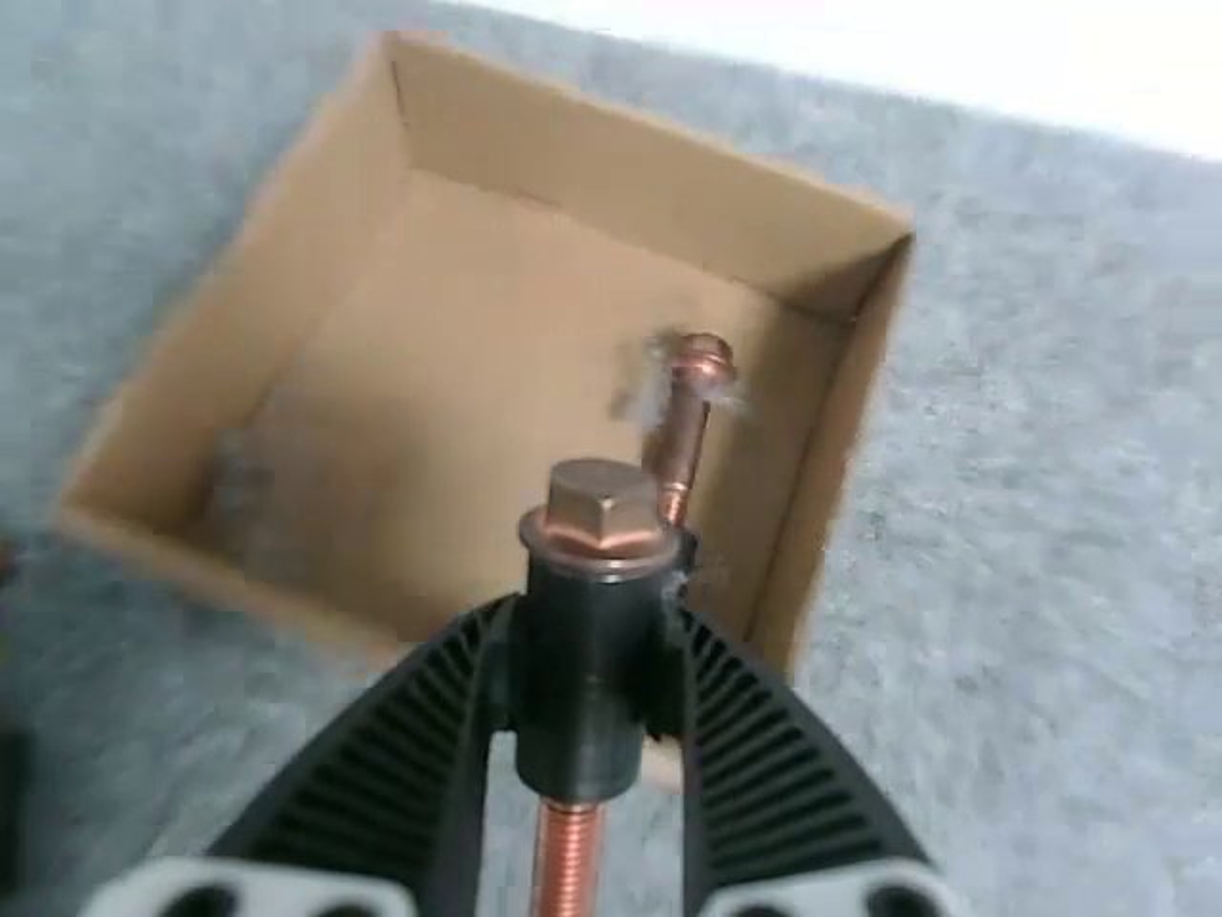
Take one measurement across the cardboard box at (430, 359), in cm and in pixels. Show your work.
Actual size ≈ 15.7 cm
Edges: (202, 281), (836, 499)
Size in pixels = √((836 - 202)² + (499 - 281)²) = 670 px
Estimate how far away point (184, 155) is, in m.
0.274
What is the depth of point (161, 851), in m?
0.197
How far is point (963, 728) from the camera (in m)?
0.225
